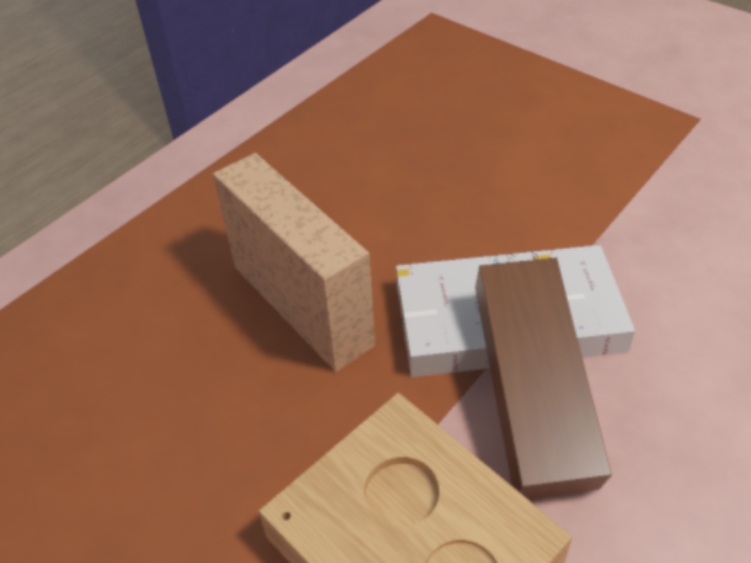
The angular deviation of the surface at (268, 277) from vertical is 0 degrees.
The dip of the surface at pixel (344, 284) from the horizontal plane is 90 degrees.
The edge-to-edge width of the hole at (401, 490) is 39 millimeters.
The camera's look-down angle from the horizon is 48 degrees.
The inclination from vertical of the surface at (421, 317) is 90 degrees.
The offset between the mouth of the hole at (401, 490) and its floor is 8 millimeters.
